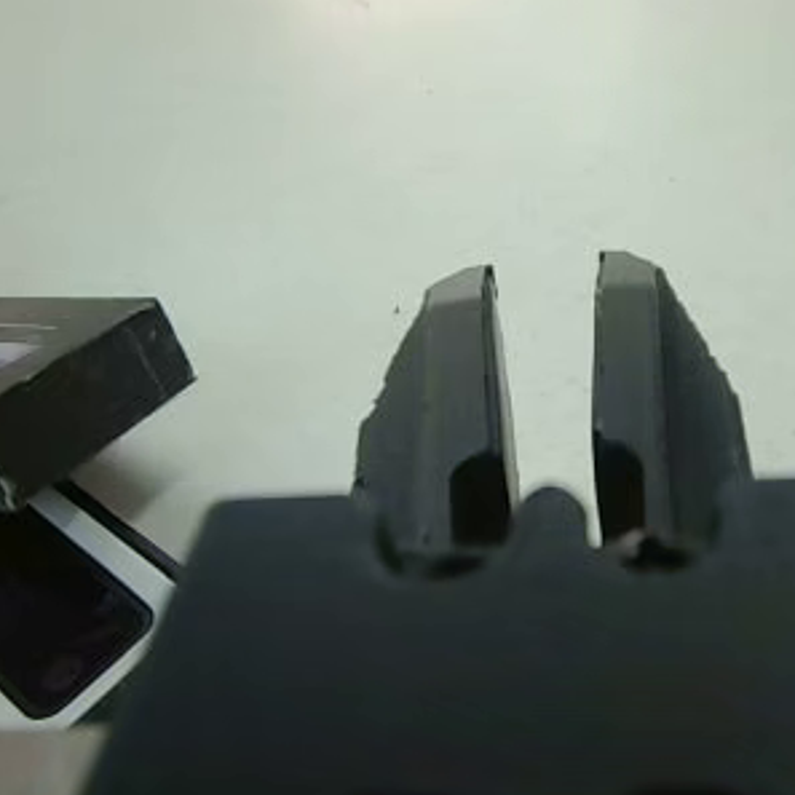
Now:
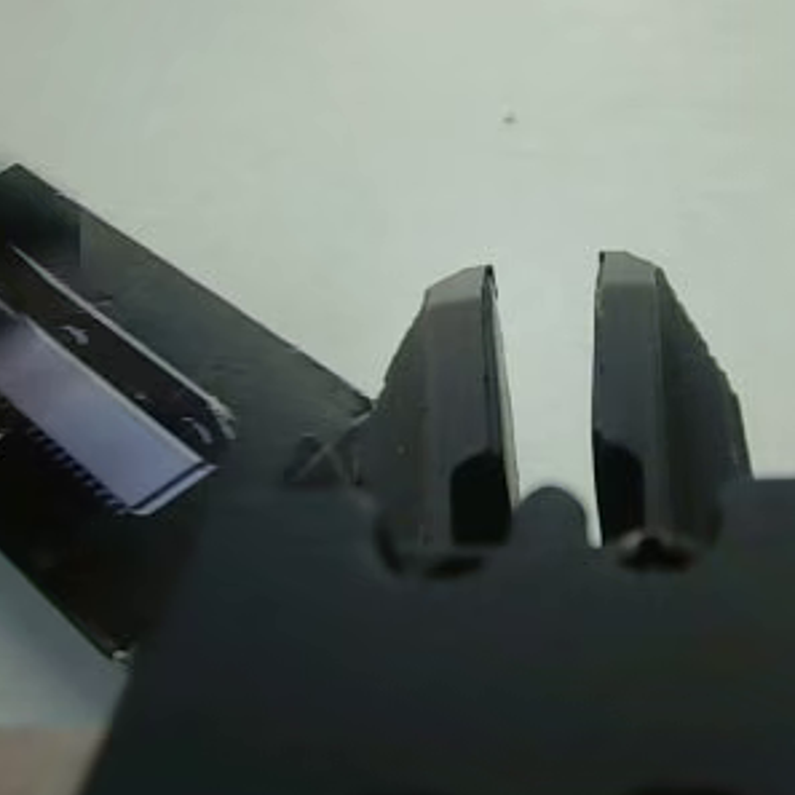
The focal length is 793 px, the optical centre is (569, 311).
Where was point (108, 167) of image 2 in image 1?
hidden
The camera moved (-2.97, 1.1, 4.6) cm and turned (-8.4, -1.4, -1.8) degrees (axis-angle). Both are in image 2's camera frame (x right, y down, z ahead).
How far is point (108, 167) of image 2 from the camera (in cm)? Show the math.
In image 1: hidden, so can't triangulate
Depth by eye ≈ 22.6 cm
